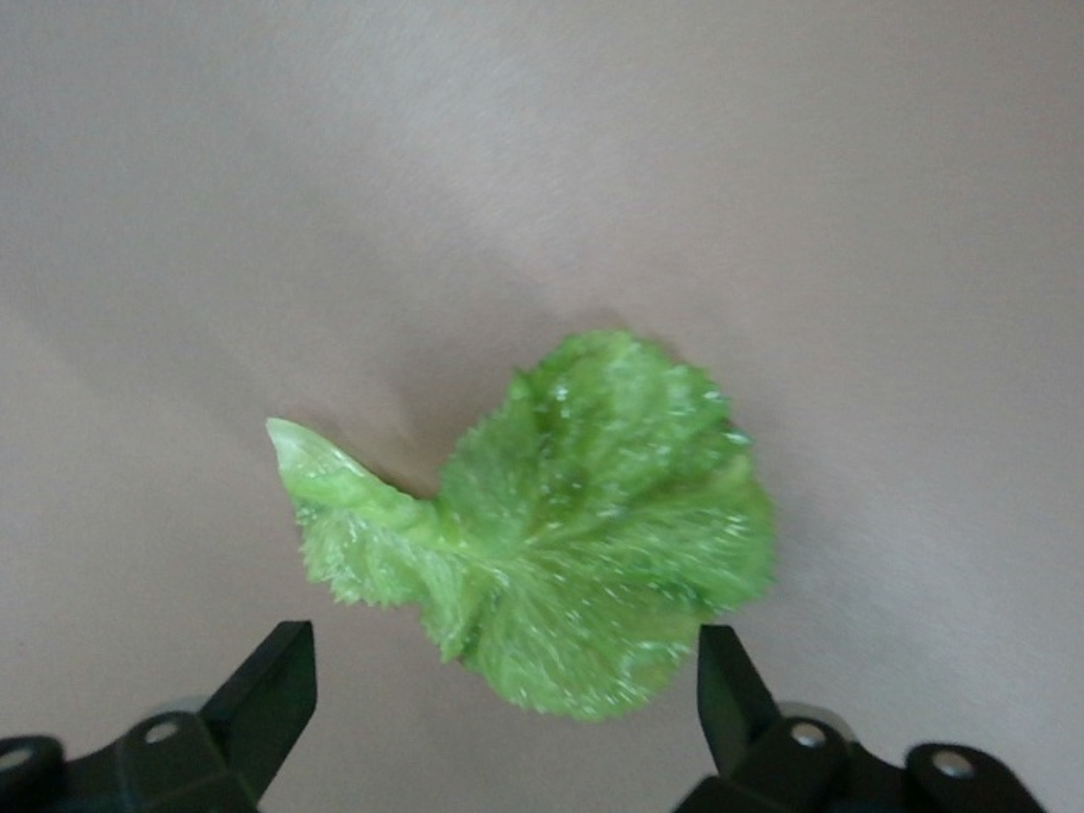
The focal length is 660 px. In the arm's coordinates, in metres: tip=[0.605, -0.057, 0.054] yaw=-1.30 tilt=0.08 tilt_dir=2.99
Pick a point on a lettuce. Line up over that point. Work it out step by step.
Lettuce: at (559, 525)
Where the gripper would land: (522, 572)
Gap right in the picture ≈ 0.013 m
Gap up in the picture ≈ 0.016 m
Picture right, in the arm's axes = (cos(yaw), sin(yaw)) = (cos(-1.30), sin(-1.30)) = (0.267, -0.964)
Picture up, in the arm's axes = (-sin(yaw), cos(yaw)) = (0.964, 0.267)
Move = gap right × picture right + gap up × picture up = 0.013 × (0.267, -0.964) + 0.016 × (0.964, 0.267) = (0.019, -0.008) m
New position = tip + move = (0.605, -0.057) + (0.019, -0.008) = (0.624, -0.065) m
Length of the move = √(0.019² + (-0.008)²) = 0.021 m
Already lined up (within 0.02 m)? 0.021 ≥ 0.02, so no
